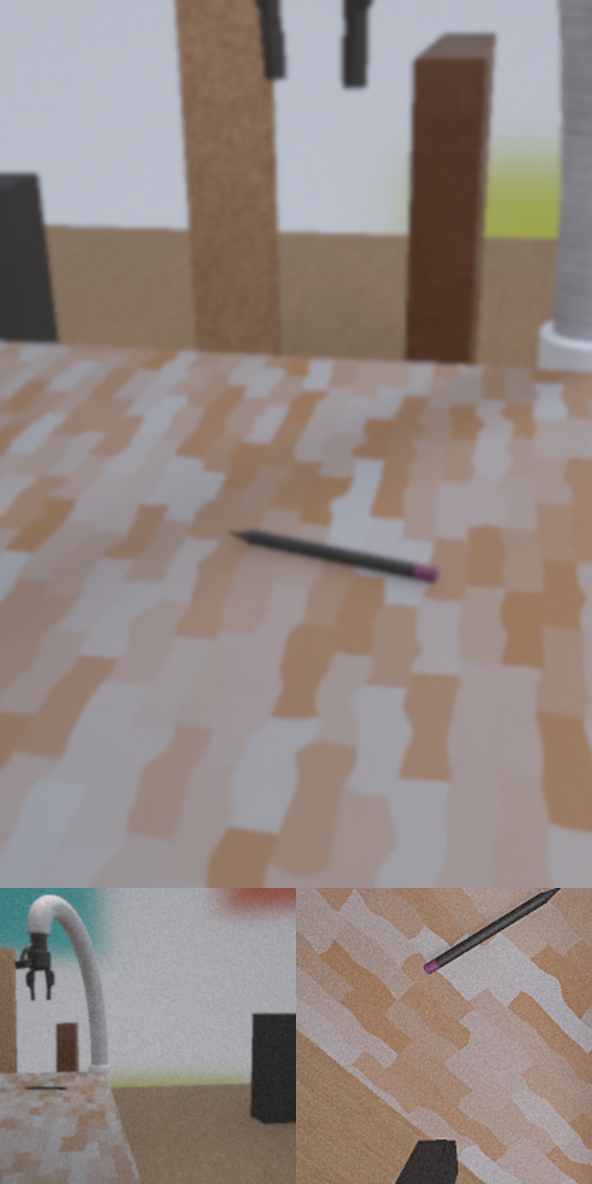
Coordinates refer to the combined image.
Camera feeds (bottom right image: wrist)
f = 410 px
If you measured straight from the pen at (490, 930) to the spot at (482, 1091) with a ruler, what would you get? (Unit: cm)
15.6
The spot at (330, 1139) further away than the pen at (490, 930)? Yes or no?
yes
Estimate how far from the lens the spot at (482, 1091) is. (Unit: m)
0.402
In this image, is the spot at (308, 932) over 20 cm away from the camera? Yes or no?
yes
